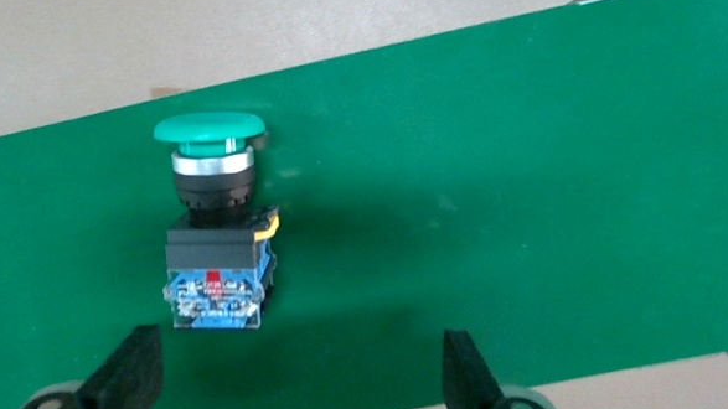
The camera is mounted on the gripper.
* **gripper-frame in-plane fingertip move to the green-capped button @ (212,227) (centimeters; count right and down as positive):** -3.2, -3.8
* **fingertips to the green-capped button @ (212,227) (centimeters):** 5.1
